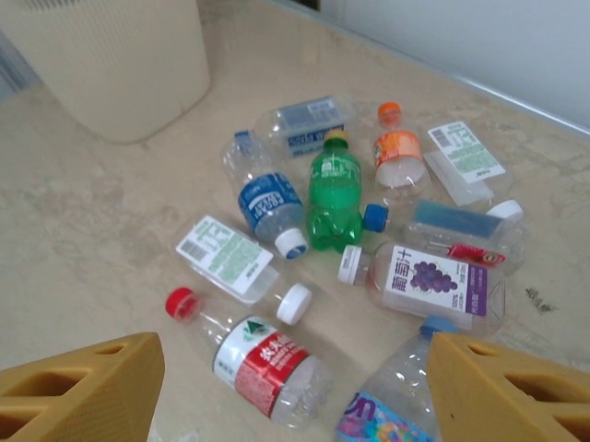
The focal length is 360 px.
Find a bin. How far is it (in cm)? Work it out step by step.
Location: (121, 64)
Edge pixels: (34, 71), (208, 71)
Apparent span = 208 - 34 = 174 px
Actual span ~ 22.2 cm
Depth = focal length * actual span / apparent span = 360 * 22.2 / 174 = 45.9 cm
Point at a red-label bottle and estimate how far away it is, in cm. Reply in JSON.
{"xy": [263, 360], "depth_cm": 29.1}
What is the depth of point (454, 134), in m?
0.455
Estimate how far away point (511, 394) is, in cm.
6.2
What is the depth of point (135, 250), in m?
0.429
